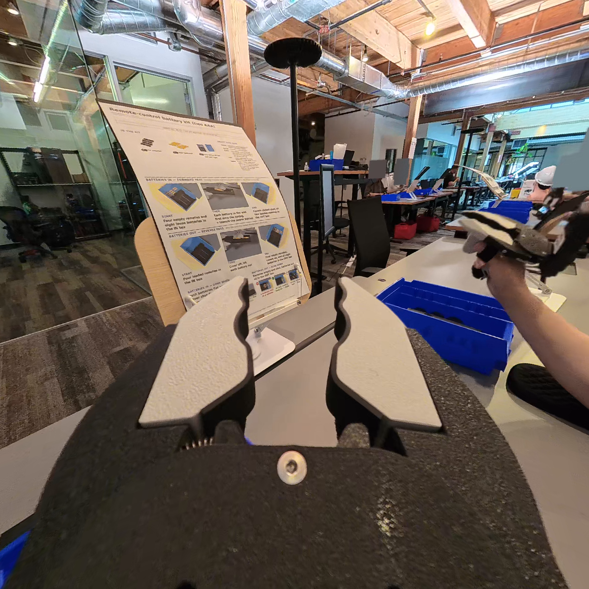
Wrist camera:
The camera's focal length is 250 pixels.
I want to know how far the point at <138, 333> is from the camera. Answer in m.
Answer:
2.005 metres, roughly.
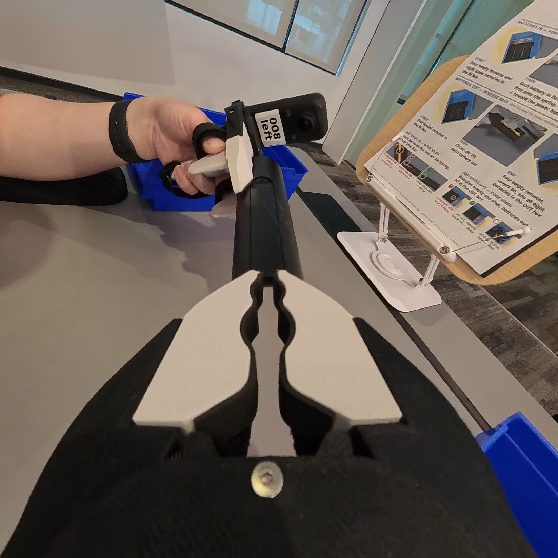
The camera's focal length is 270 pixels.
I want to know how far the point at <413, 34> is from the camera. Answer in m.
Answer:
2.873 metres, roughly.
